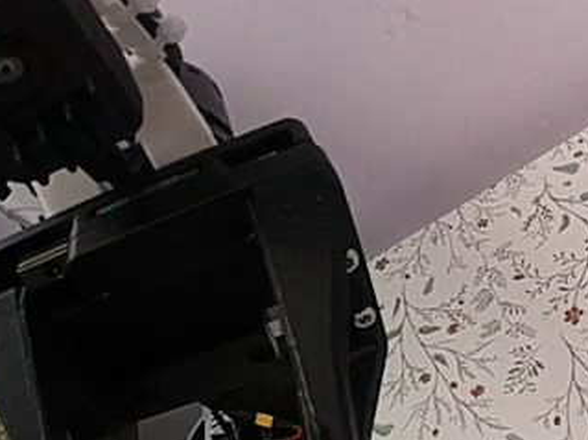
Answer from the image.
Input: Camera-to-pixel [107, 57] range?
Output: 0.118 metres
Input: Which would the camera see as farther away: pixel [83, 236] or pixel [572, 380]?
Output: Pixel [572, 380]
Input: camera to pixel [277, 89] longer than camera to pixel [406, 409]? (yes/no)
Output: Yes
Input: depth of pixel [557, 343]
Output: 0.483 metres
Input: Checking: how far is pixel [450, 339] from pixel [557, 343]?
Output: 0.105 metres
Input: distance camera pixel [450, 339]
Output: 0.555 metres
